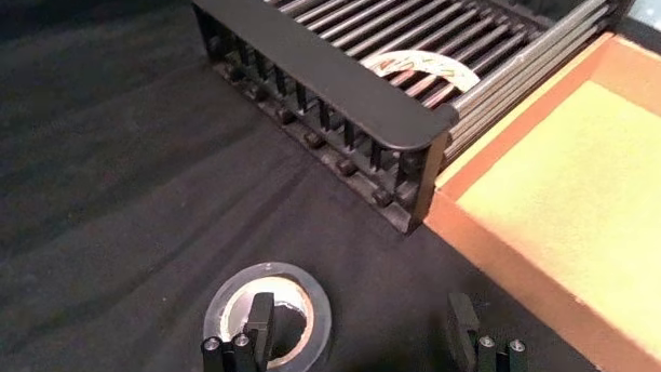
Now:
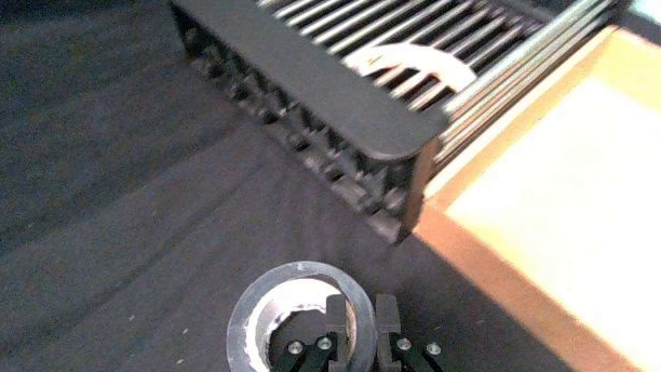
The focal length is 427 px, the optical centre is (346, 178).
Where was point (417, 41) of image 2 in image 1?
[425, 48]
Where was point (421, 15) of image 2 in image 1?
[430, 23]
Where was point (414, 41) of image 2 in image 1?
[422, 47]
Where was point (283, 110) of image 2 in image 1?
[301, 111]
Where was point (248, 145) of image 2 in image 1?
[269, 143]
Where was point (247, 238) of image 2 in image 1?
[269, 227]
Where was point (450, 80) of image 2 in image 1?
[458, 82]
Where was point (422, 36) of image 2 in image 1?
[430, 42]
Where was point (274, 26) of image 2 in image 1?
[295, 29]
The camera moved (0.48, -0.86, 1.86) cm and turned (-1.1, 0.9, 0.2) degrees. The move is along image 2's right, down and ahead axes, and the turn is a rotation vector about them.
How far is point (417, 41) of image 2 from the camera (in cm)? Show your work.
Same point in image 1: (425, 48)
Lens distortion: small
Without the rotation = (425, 48) rotated by (1.1, -0.9, -0.2) degrees = (418, 39)
Disparity in y = 39 − 41 = -2 px, too small to triangulate
Depth by eye ≈ 32.8 cm
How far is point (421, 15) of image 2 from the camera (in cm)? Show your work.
Same point in image 1: (430, 23)
Lens distortion: small
Without the rotation = (430, 23) rotated by (1.1, -0.9, -0.2) degrees = (423, 14)
Disparity in x = 423 − 421 = 2 px, too small to triangulate
Depth by eye ≈ 34.1 cm
